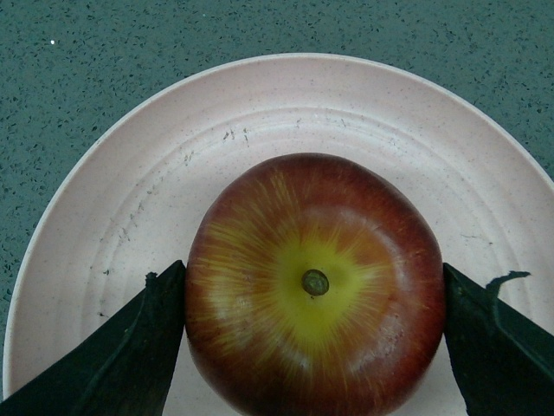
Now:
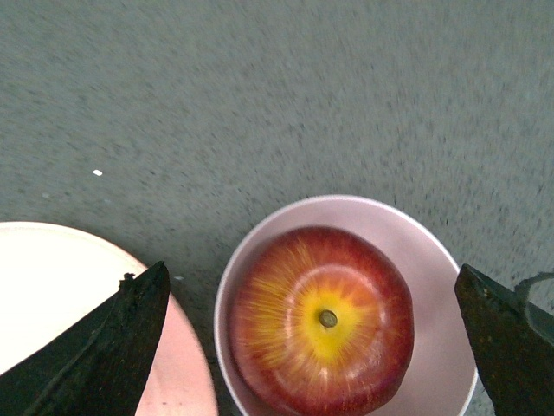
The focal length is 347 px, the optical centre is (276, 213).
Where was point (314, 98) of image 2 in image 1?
out of view
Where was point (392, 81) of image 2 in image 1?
out of view
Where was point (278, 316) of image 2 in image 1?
moved
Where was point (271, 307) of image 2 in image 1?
moved
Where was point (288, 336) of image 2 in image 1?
moved
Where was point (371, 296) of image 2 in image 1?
moved
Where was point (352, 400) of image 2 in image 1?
moved
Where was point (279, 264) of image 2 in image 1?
moved
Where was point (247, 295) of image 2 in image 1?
moved
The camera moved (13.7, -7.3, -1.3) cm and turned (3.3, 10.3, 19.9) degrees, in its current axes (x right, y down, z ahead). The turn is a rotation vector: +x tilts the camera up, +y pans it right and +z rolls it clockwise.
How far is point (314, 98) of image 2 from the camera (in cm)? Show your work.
In image 1: out of view, so can't triangulate
Estimated depth ≈ 26.5 cm
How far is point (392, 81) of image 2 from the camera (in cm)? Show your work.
In image 1: out of view, so can't triangulate
Estimated depth ≈ 27.6 cm
